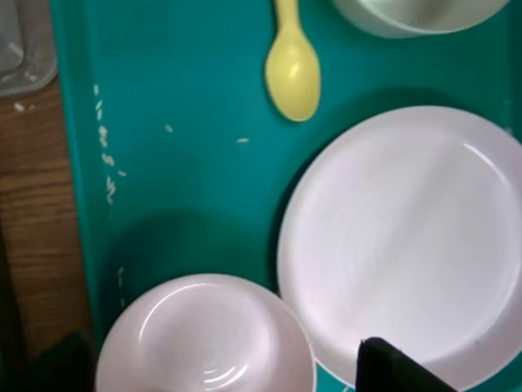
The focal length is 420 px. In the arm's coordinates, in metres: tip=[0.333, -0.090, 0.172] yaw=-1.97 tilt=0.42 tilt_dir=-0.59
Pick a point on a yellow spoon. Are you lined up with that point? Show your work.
Yellow spoon: at (293, 70)
Spot straight below the gripper: (201, 247)
Error right in the picture ~ 0.055 m
Error up in the picture ~ 0.110 m
Picture right, in the arm's axes = (cos(yaw), sin(yaw)) = (cos(-1.97), sin(-1.97)) = (-0.389, -0.921)
Picture up, in the arm's axes = (-sin(yaw), cos(yaw)) = (0.921, -0.389)
Move = error right * picture right + error up * picture up = 0.055 * (-0.389, -0.921) + 0.110 * (0.921, -0.389) = (0.080, -0.093) m
Goal = tip + move = (0.333, -0.090) + (0.080, -0.093) = (0.413, -0.183) m
Distance to move = sqrt(0.080**2 + (-0.093)**2) = 0.123 m
Lined up (within 0.02 m)? 0.123 >= 0.02, so no
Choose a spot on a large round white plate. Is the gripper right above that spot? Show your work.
Large round white plate: at (420, 245)
Spot straight below the gripper: (201, 247)
Error right in the picture ~ 0.146 m
Error up in the picture ~ 0.002 m
Picture right, in the arm's axes = (cos(yaw), sin(yaw)) = (cos(-1.97), sin(-1.97)) = (-0.389, -0.921)
Picture up, in the arm's axes = (-sin(yaw), cos(yaw)) = (0.921, -0.389)
Move = error right * picture right + error up * picture up = 0.146 * (-0.389, -0.921) + 0.002 * (0.921, -0.389) = (-0.055, -0.135) m
Goal = tip + move = (0.333, -0.090) + (-0.055, -0.135) = (0.278, -0.225) m
Distance to move = sqrt((-0.055)**2 + (-0.135)**2) = 0.146 m
Lined up (within 0.02 m)? 0.146 >= 0.02, so no
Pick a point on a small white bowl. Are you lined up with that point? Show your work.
Small white bowl: at (207, 365)
Spot straight below the gripper: (201, 247)
Error right in the picture ~ 0.004 m
Error up in the picture ~ -0.073 m
Picture right, in the arm's axes = (cos(yaw), sin(yaw)) = (cos(-1.97), sin(-1.97)) = (-0.389, -0.921)
Picture up, in the arm's axes = (-sin(yaw), cos(yaw)) = (0.921, -0.389)
Move = error right * picture right + error up * picture up = 0.004 * (-0.389, -0.921) + (-0.073) * (0.921, -0.389) = (-0.069, 0.025) m
Goal = tip + move = (0.333, -0.090) + (-0.069, 0.025) = (0.264, -0.065) m
Distance to move = sqrt((-0.069)**2 + 0.025**2) = 0.073 m
Lined up (within 0.02 m)? 0.073 >= 0.02, so no
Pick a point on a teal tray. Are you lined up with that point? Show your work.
Teal tray: at (164, 34)
Spot straight below the gripper: (201, 247)
Error right in the picture ~ -0.025 m
Error up in the picture ~ 0.133 m
Picture right, in the arm's axes = (cos(yaw), sin(yaw)) = (cos(-1.97), sin(-1.97)) = (-0.389, -0.921)
Picture up, in the arm's axes = (-sin(yaw), cos(yaw)) = (0.921, -0.389)
Move = error right * picture right + error up * picture up = -0.025 * (-0.389, -0.921) + 0.133 * (0.921, -0.389) = (0.132, -0.029) m
Goal = tip + move = (0.333, -0.090) + (0.132, -0.029) = (0.465, -0.119) m
Distance to move = sqrt(0.132**2 + (-0.029)**2) = 0.135 m
Lined up (within 0.02 m)? 0.135 >= 0.02, so no
